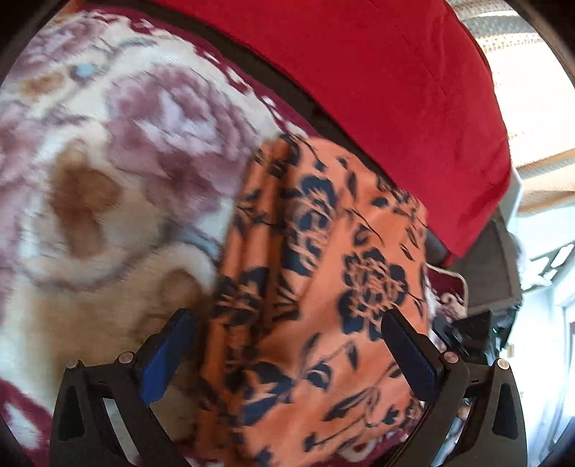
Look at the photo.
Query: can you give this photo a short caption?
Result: a gripper with two blue-padded fingers reaches toward an orange cloth with a dark floral print.
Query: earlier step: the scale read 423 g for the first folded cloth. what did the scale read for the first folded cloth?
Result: 423 g
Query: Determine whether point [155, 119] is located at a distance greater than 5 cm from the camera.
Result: Yes
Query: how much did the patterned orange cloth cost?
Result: the photo doesn't show a price, so i can't tell what it cost.
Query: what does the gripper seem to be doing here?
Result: probably picking up or arranging fabric
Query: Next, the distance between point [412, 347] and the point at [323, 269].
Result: Approx. 6.6 cm
